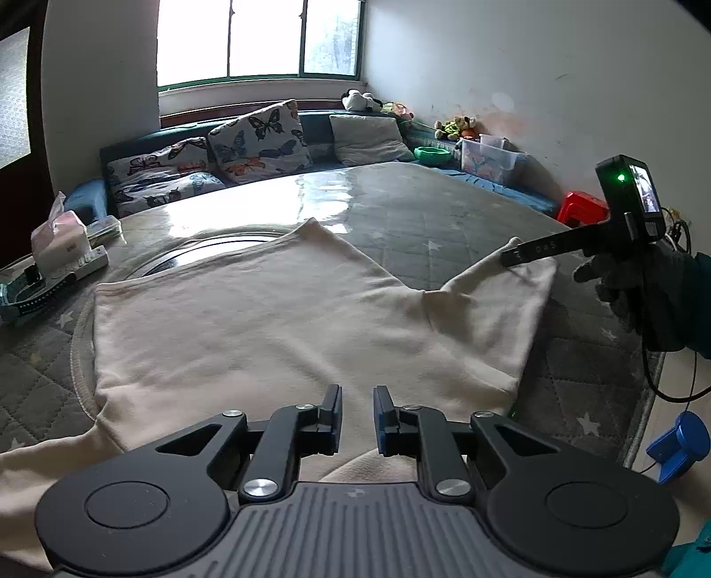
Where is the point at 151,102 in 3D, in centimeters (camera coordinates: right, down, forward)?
(-125.6, -128.2, 141.2)

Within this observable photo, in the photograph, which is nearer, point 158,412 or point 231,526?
point 231,526

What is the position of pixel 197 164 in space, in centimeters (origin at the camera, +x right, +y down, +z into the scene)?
(-91.6, -85.2, 160.5)

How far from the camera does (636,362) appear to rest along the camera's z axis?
24.7 cm

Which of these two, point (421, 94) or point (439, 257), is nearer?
point (439, 257)

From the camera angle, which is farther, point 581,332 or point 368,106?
point 368,106

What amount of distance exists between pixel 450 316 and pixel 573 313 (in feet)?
0.522

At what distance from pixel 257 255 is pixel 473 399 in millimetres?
274

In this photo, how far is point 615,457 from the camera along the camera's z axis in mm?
168

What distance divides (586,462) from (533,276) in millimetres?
329

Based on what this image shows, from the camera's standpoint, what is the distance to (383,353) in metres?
0.240

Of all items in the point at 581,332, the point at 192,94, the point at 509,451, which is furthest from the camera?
the point at 192,94

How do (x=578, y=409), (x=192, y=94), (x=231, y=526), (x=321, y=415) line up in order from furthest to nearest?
(x=192, y=94)
(x=578, y=409)
(x=321, y=415)
(x=231, y=526)

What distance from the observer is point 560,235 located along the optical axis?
0.837 ft

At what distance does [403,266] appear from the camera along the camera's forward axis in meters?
0.355

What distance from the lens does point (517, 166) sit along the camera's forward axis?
1.854 metres

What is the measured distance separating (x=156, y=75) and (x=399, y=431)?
229.6 centimetres

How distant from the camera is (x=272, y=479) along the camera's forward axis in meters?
0.064

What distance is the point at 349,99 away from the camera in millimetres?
2241

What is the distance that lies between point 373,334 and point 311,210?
29.6 cm

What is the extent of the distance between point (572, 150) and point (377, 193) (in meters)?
1.905

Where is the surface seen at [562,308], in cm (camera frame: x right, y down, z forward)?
(22.4, -0.5, 31.2)

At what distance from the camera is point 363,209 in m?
0.490
